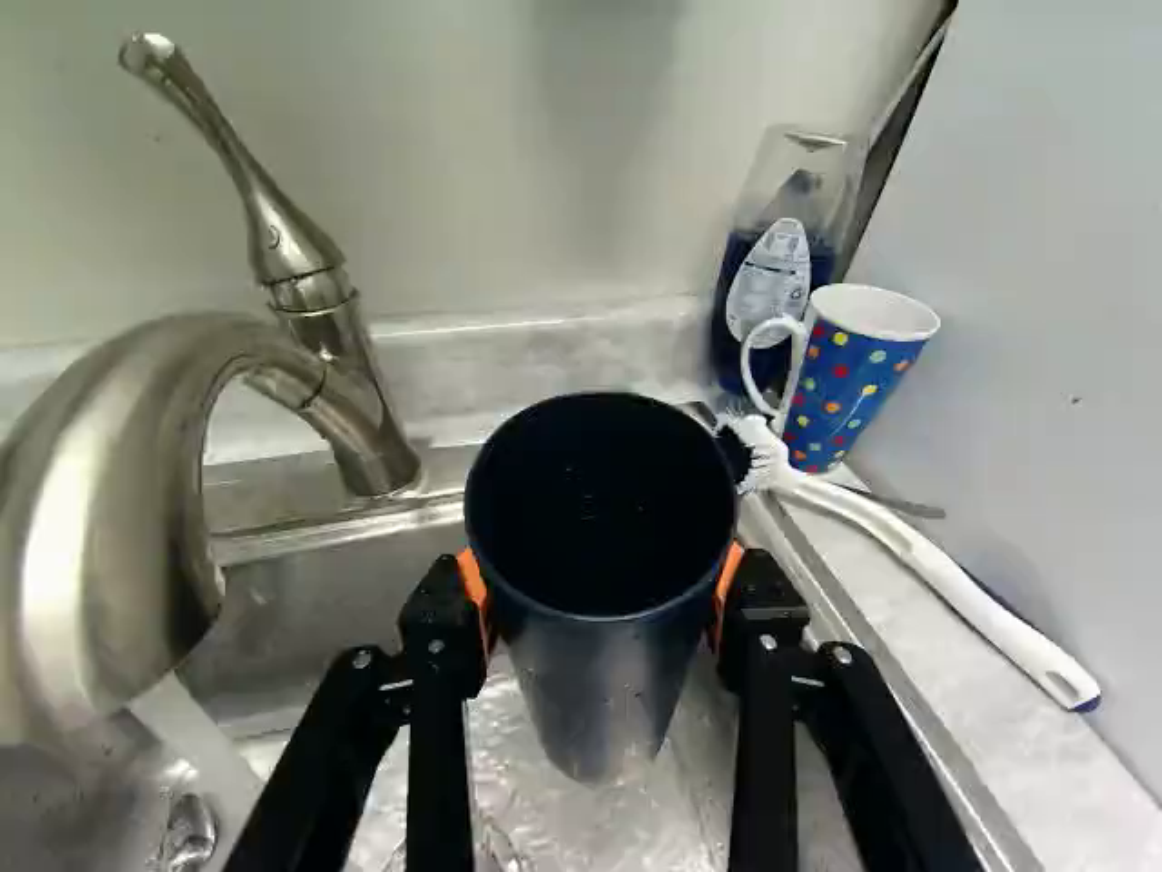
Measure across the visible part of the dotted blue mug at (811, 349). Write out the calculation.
Physical span ≈ 10.6 cm
Opposite edges: (770, 319), (882, 402)
Apparent span = sqrt((882 - 770)^2 + (402 - 319)^2) = 139 px
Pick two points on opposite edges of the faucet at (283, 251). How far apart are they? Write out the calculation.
Physical span ≈ 4.2 cm
Opposite edges: (252, 271), (320, 229)
Apparent span = sqrt((320 - 252)^2 + (271 - 229)^2) = 80 px
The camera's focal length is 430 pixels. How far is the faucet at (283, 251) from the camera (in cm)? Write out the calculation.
Depth = focal length * physical span / apparent span = 430 * 4.2 / 80 = 22.6 cm
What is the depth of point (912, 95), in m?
0.33
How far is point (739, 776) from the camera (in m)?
0.09
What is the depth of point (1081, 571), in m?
0.25
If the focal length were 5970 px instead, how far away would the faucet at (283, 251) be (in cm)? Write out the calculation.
Depth = focal length * physical span / apparent span = 5970 * 4.2 / 80 = 313.4 cm
